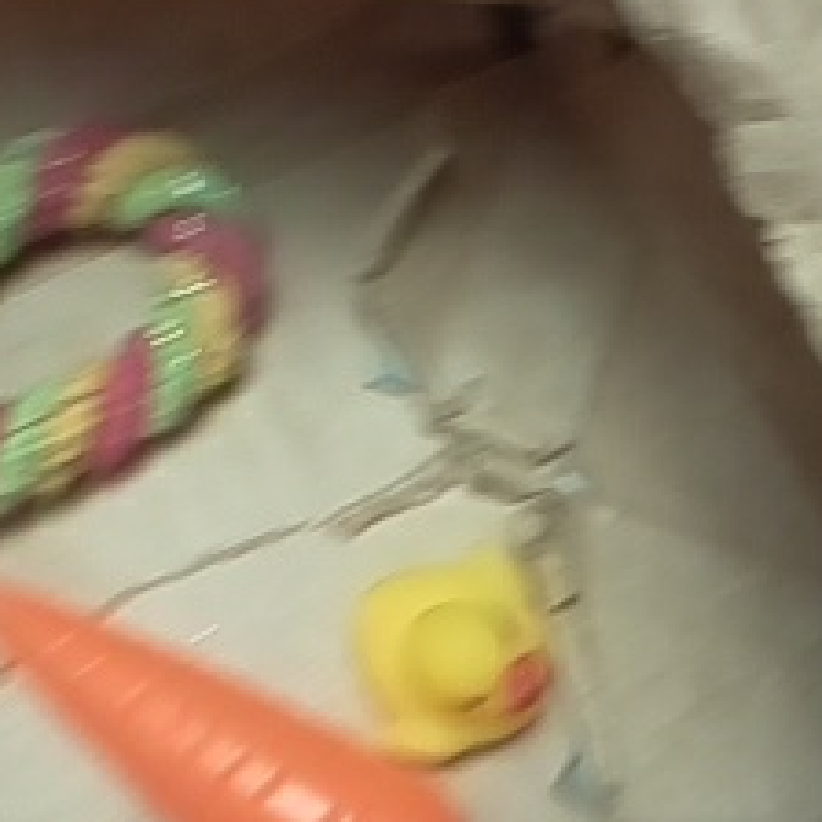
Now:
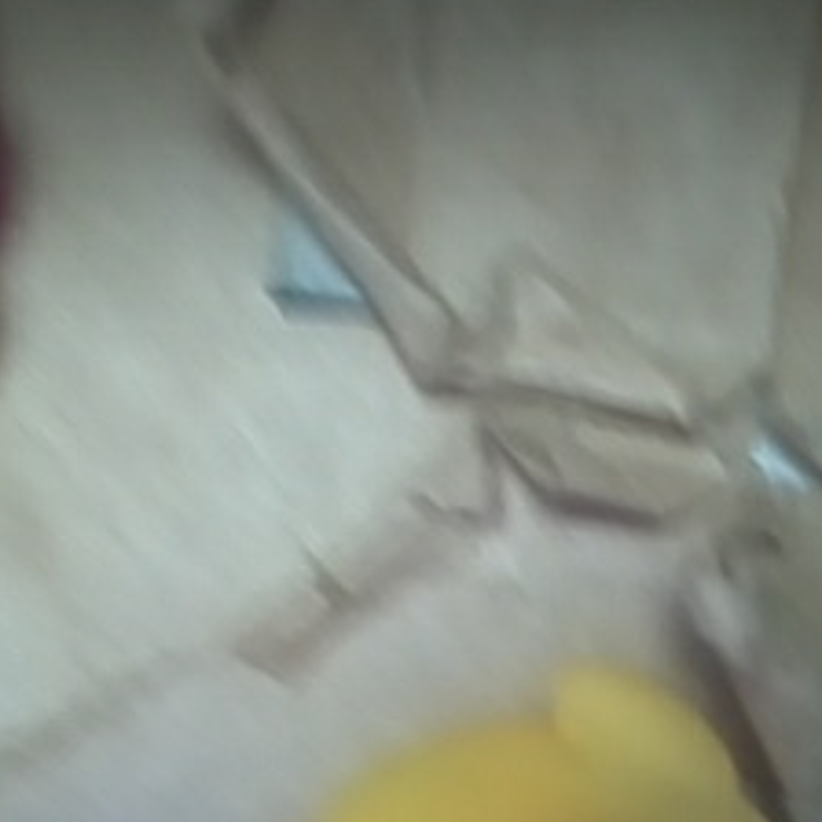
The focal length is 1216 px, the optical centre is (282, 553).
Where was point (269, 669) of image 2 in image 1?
[337, 533]
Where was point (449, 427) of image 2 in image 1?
[435, 446]
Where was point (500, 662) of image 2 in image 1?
[441, 542]
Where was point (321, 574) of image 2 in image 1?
[373, 495]
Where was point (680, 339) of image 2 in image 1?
[539, 424]
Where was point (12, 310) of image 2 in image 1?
[259, 364]
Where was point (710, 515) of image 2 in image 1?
[538, 496]
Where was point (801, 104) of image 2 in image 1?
[608, 335]
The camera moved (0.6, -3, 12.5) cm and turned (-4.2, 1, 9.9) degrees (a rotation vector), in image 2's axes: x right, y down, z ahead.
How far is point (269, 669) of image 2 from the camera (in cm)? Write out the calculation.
In image 1: (337, 533)
Lens distortion: small
Corrected for the turn = (337, 533) rotated by (4.2, -1, -9.9) degrees = (304, 437)
Disparity in y = 437 - 669 = -232 px
Pixels from centre = 437 - 553 = -116 px
Depth = (focal length · move down - pixels from centre · move ahead) / disparity = (1216 · (-3) - (-116) · 12.5) / (-232) = (-3648 - (-1450)) / (-232) = -2198 / (-232) = 9.5 cm
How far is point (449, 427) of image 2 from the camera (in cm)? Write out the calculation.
In image 1: (435, 446)
Lens distortion: small
Corrected for the turn = (435, 446) rotated by (4.2, -1, -9.9) degrees = (386, 333)
Disparity in y = 333 - 427 = -94 px
Pixels from centre = 333 - 553 = -220 px
Depth = (focal length · move down - pixels from centre · move ahead) / disparity = (1216 · (-3) - (-220) · 12.5) / (-94) = (-3648 - (-2750)) / (-94) = -898 / (-94) = 9.6 cm
